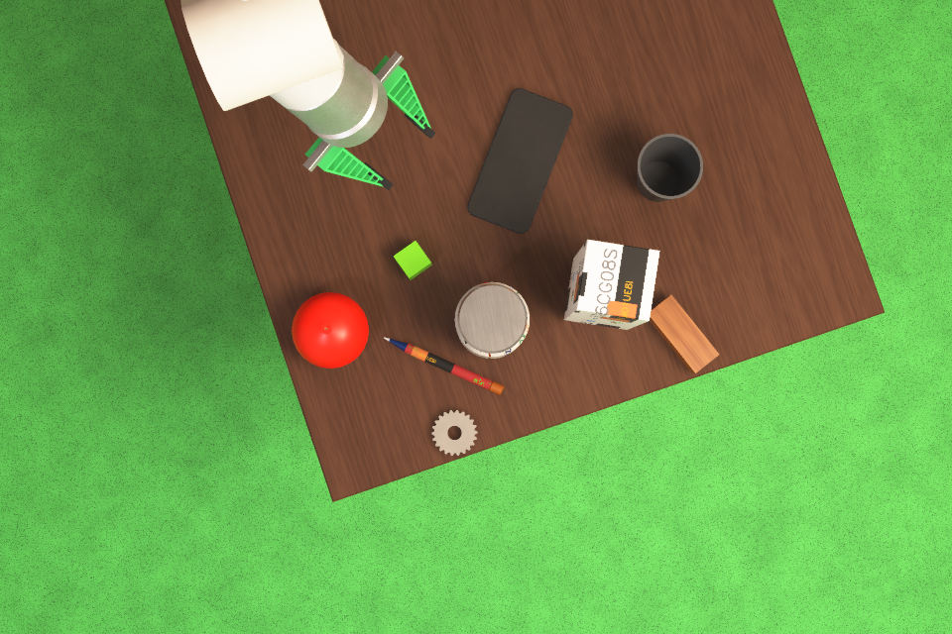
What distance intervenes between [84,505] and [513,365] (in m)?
0.933

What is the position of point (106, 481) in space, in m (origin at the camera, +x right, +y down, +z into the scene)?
(-0.578, 0.258, 2.173)

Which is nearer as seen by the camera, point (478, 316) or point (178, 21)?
point (478, 316)

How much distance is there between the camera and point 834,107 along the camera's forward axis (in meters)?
2.204

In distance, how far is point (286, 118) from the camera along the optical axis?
1.565 m

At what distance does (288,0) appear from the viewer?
40.72 inches

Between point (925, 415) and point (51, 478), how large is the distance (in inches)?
54.09

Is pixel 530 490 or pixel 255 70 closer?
pixel 255 70

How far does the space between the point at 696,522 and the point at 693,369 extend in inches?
27.77

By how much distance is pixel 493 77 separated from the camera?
1568 millimetres

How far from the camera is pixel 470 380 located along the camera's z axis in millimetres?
1540

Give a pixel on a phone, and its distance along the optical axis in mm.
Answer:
[520,160], 1554 mm

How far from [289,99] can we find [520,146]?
0.486 metres

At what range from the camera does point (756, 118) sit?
5.134ft

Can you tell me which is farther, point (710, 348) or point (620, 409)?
point (620, 409)

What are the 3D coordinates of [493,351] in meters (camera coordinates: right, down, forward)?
(0.018, 0.035, 1.422)

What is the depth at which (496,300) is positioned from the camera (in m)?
1.425

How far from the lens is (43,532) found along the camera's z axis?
2.169 m

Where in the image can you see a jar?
(492, 320)
